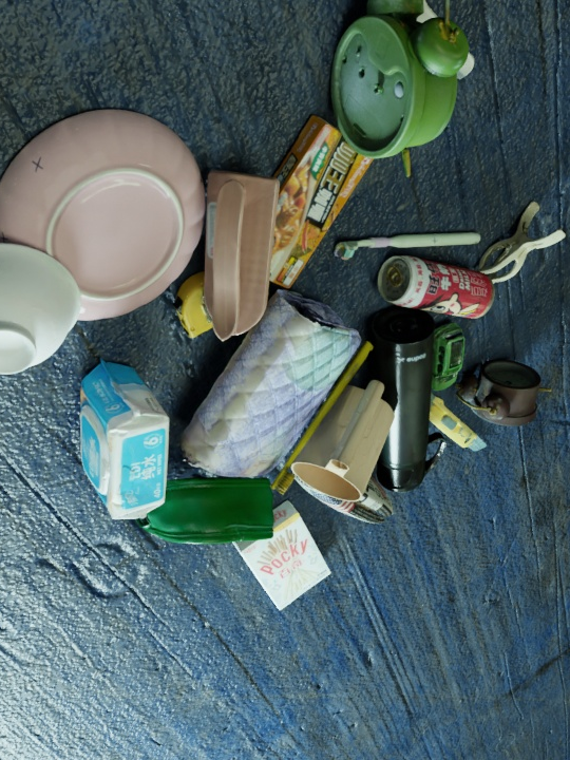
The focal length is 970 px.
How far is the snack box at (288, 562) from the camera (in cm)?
121.3
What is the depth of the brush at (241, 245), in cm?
85.6
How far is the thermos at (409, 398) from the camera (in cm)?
112.7
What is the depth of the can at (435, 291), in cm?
104.8
